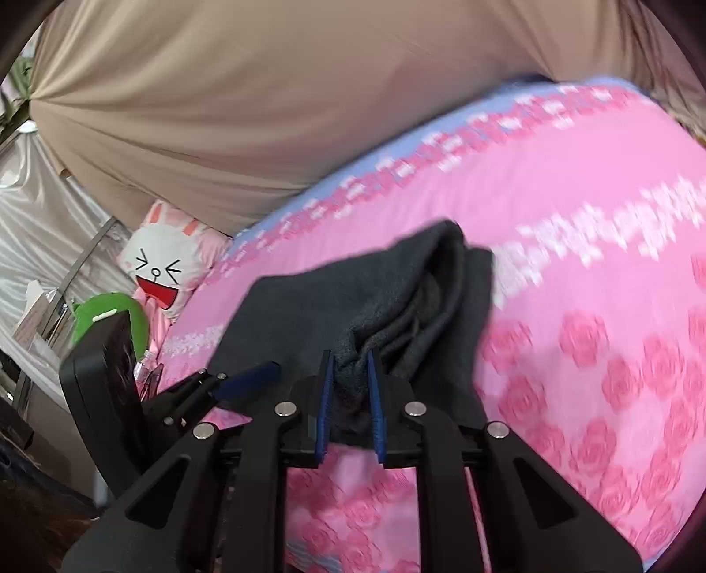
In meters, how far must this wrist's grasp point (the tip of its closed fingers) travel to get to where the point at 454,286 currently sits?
0.09

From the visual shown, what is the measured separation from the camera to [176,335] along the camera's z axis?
0.70m

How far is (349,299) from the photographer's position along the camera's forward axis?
0.24m

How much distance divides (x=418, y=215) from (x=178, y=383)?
315 mm

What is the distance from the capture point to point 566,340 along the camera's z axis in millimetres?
135

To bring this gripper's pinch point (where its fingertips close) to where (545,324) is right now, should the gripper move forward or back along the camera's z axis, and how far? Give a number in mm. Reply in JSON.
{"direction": "forward", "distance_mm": 23}

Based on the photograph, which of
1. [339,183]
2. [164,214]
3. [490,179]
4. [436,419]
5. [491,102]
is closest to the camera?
[436,419]

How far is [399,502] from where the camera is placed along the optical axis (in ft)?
0.45

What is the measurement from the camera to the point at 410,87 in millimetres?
387

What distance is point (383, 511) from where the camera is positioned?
0.14 metres

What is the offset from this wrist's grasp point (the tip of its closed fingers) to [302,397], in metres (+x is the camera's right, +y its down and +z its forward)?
(-0.018, 0.001, -0.044)

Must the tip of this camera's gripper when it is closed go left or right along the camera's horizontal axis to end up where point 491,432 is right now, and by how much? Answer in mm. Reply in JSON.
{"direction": "right", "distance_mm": 39}

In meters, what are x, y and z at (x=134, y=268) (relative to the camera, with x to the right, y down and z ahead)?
(-0.802, -0.073, 0.763)

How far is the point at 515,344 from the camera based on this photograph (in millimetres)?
161

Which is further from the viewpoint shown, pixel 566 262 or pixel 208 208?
pixel 208 208

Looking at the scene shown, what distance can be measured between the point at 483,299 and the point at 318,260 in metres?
0.27

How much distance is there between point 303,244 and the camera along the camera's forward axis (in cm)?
48.1

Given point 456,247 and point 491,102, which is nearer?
point 456,247

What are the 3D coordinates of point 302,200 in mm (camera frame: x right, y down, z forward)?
(-123, -221, 654)

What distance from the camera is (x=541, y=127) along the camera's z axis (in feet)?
0.87

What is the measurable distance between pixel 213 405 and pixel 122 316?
3.92 inches

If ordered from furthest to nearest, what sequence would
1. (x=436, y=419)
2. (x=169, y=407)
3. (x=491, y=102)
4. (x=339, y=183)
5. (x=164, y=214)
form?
(x=164, y=214), (x=339, y=183), (x=491, y=102), (x=169, y=407), (x=436, y=419)

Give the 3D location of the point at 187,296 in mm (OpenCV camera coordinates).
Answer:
(-585, 32, 841)

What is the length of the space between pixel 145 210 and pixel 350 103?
34.47 inches

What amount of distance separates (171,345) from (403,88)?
2.911ft

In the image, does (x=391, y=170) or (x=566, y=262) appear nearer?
(x=566, y=262)

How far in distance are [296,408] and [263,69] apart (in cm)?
52.7
